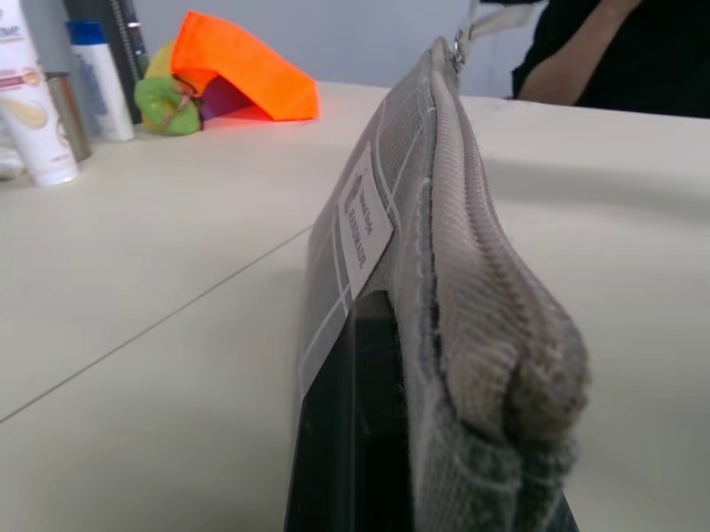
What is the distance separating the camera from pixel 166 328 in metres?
0.226

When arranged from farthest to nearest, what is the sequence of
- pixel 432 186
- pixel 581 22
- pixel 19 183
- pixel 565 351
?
pixel 581 22
pixel 19 183
pixel 432 186
pixel 565 351

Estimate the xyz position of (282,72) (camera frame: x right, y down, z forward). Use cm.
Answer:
(-10.1, -27.2, 60.6)

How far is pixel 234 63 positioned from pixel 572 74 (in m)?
0.578

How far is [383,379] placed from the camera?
0.211 feet

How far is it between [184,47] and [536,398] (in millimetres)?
587

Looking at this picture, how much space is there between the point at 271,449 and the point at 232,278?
4.94 inches

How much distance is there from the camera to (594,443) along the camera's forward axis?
15.5cm

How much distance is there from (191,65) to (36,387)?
0.434m

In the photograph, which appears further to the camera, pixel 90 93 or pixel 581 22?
pixel 581 22

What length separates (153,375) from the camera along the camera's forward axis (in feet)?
0.652

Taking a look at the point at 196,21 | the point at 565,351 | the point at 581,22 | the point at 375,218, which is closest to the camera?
the point at 565,351

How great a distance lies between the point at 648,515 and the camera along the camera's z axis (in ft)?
0.437

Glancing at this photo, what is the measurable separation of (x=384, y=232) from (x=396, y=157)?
2.5 cm

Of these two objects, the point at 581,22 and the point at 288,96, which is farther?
the point at 581,22

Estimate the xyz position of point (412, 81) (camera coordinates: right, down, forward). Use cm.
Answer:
(1.8, -6.1, 14.1)

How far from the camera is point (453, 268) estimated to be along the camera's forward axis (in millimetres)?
66

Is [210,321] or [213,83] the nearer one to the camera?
[210,321]

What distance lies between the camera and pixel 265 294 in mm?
247

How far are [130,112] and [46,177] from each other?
0.143m

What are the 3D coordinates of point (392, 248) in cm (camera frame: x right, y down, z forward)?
(0.9, -0.5, 10.4)

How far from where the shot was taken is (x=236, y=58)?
555 millimetres

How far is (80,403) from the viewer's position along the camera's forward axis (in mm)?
187
